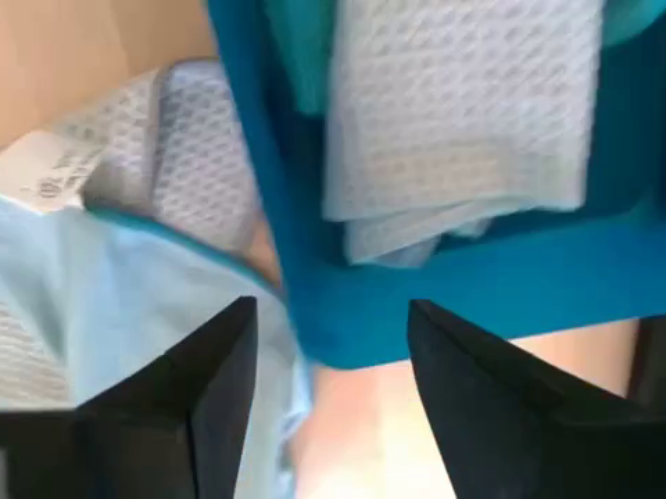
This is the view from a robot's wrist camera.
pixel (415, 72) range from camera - 17.1 centimetres
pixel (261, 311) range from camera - 24.0 centimetres
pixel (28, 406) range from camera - 25.2 centimetres
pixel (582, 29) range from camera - 15.9 centimetres
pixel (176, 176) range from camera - 20.9 centimetres
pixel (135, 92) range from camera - 19.1 centimetres
